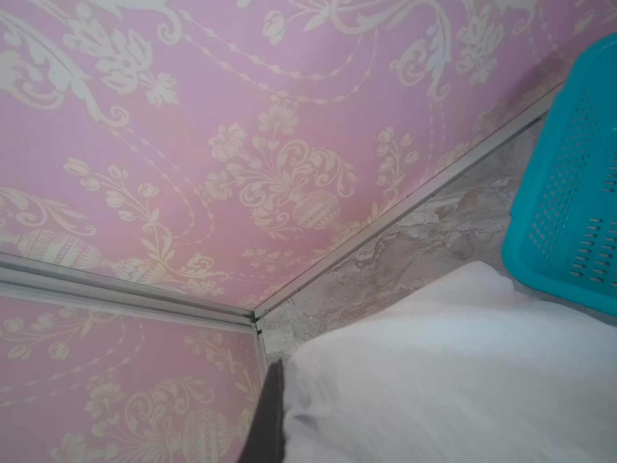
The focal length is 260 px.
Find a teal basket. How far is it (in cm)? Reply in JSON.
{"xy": [581, 237], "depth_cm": 30.8}
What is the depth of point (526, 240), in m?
0.27
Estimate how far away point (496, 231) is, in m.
0.37
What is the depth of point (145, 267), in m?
0.45
